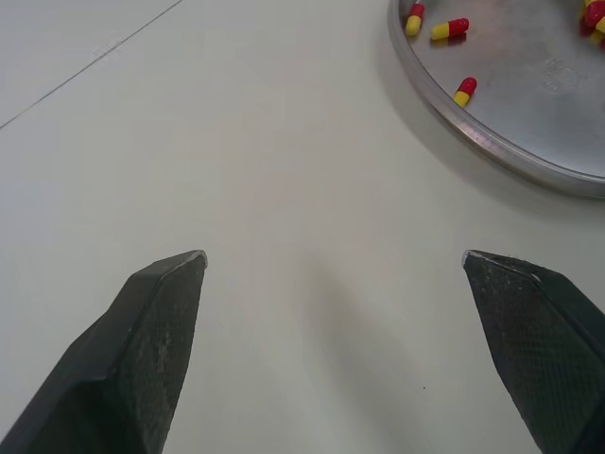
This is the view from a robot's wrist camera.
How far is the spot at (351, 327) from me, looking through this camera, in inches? 6.3 inches
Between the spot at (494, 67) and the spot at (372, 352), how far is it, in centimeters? 15.9 centimeters
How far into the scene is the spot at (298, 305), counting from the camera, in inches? 6.6 inches
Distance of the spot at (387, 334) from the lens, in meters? 0.154 meters
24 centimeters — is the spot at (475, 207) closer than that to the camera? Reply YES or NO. YES
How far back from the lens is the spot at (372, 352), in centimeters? 15.3 centimeters
